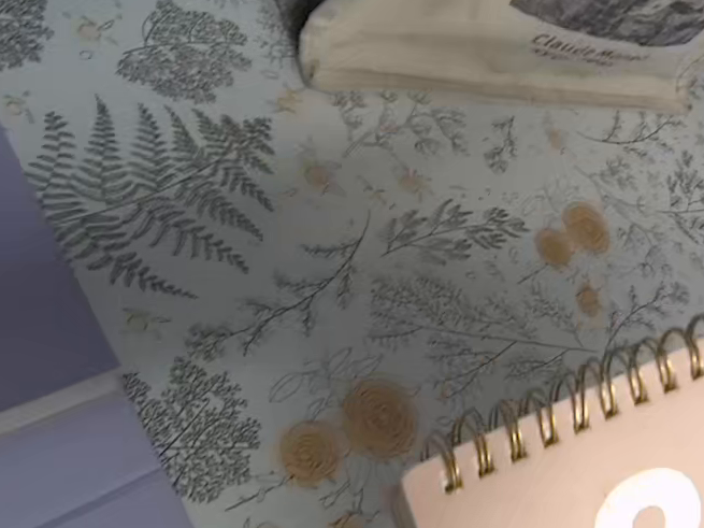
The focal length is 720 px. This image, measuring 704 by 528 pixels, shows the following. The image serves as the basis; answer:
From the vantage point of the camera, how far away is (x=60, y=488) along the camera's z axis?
11.32 inches

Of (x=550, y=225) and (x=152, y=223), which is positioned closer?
(x=152, y=223)

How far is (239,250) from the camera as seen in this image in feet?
1.210

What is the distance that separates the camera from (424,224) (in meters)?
0.425

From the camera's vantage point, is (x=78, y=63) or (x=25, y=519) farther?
(x=78, y=63)

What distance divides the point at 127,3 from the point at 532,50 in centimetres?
23.2

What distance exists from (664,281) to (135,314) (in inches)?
13.94

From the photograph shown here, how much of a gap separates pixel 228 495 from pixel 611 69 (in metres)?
0.382

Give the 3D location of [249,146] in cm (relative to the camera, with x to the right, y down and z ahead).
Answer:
(-4.9, -5.5, 40.1)

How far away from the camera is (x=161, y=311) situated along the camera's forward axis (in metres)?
0.340

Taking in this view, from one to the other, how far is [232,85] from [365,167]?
0.080 m

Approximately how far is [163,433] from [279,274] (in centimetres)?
9.4

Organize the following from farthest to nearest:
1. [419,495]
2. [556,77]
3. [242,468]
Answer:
[556,77] > [242,468] > [419,495]

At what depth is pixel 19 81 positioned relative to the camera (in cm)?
36.6

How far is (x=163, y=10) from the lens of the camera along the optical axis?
41.9 cm

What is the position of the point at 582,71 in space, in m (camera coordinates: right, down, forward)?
(0.164, -0.125, 0.505)

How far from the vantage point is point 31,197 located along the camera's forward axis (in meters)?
0.327

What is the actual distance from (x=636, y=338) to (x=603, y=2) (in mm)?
196

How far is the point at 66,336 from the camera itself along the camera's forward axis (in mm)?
303

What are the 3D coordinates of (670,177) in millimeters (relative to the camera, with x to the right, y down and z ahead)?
(255, -64, 554)

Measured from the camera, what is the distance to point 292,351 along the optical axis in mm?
356

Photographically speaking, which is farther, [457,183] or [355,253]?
[457,183]

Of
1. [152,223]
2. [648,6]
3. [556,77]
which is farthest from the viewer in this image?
[556,77]
